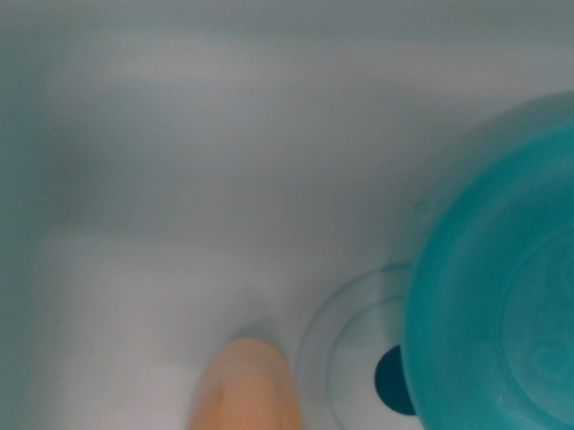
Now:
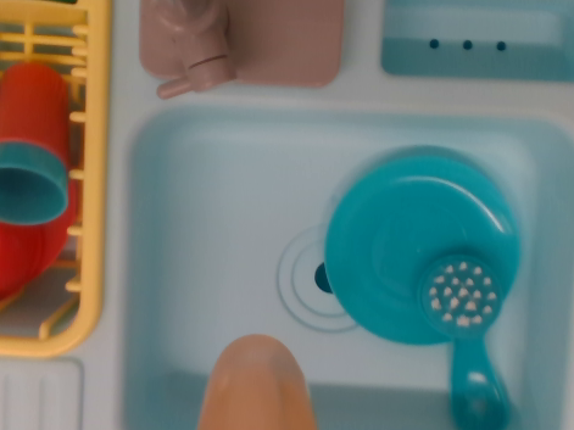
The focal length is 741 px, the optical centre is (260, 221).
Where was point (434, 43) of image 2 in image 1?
out of view
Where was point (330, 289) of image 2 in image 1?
[412, 407]
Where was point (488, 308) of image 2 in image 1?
out of view
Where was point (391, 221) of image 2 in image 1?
[553, 259]
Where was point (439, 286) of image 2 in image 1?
out of view
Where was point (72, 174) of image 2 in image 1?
out of view
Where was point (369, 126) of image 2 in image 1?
[515, 38]
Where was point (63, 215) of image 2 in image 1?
out of view
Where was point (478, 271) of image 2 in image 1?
out of view
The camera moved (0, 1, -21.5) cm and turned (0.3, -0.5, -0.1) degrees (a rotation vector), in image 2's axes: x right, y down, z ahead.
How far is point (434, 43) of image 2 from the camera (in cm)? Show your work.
Same point in image 1: out of view, so can't triangulate
Estimated depth ~ 36.5 cm
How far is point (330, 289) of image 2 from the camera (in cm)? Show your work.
Same point in image 1: (412, 407)
Lens distortion: small
Corrected for the turn = (412, 407) rotated by (-0.3, 0.5, 0.1) degrees = (419, 412)
Disparity in y = 412 - 289 = 123 px
Pixels from centre = 412 - 221 = 191 px
Depth = (focal length * move down - pixels from centre * move ahead) / disparity = (741 * 1 - 191 * (-21.5)) / 123 = (741 - (-4106.5)) / 123 = 4847.5 / 123 = 39.4 cm
